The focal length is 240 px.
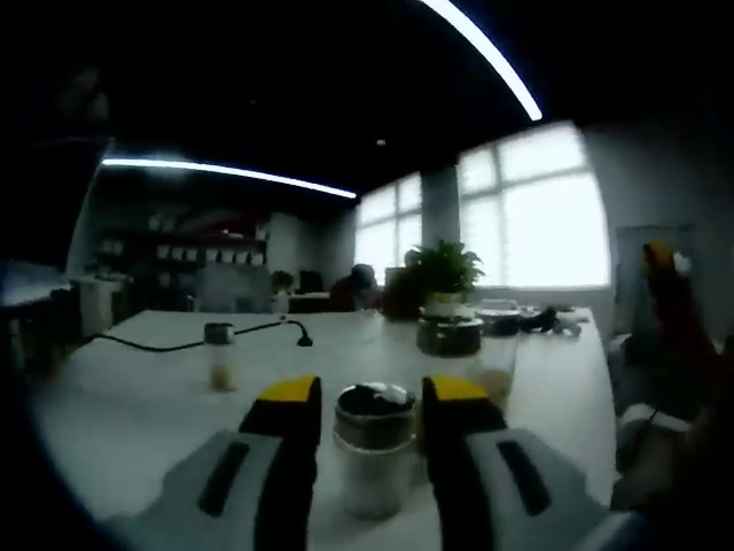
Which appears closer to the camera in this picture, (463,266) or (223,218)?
(463,266)

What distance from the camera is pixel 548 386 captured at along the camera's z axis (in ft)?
0.85

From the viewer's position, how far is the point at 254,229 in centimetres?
484.9

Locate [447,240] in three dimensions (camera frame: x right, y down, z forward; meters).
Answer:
(0.971, -0.431, 3.027)

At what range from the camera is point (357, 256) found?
4798mm

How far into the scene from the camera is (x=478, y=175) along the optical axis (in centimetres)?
263.8

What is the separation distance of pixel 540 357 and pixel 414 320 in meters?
0.68

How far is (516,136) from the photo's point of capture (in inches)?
83.95

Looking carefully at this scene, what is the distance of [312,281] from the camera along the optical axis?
11.640 feet

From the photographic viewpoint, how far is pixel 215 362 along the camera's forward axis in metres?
0.24

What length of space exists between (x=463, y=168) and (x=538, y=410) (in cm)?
322.0

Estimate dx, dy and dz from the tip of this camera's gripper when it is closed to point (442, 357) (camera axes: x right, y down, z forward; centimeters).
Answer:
(5.4, 1.2, 4.3)

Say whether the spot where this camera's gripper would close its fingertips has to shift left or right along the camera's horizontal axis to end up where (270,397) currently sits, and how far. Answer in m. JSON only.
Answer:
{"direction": "left", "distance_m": 0.043}

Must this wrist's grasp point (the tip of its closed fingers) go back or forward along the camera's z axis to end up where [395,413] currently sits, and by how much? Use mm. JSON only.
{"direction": "back", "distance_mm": 20}

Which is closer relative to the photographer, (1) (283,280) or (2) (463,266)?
(2) (463,266)

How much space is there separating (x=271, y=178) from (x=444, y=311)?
3.48m

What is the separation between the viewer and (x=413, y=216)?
3.59 meters

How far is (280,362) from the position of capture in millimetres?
401

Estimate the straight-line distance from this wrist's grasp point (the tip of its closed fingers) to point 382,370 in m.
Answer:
0.30

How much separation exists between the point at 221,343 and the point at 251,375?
9.4 cm

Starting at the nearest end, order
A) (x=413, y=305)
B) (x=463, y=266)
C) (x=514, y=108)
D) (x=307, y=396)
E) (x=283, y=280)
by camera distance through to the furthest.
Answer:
(x=307, y=396), (x=463, y=266), (x=413, y=305), (x=514, y=108), (x=283, y=280)

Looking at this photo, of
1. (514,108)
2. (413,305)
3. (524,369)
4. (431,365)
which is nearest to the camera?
(431,365)

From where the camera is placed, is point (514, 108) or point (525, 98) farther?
point (514, 108)

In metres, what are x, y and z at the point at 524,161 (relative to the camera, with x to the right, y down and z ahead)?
(1.699, -1.260, 2.096)

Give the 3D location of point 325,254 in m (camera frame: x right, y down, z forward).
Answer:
(-1.231, -0.487, 6.005)

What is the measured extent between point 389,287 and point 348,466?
3.556ft

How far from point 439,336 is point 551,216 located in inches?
99.60
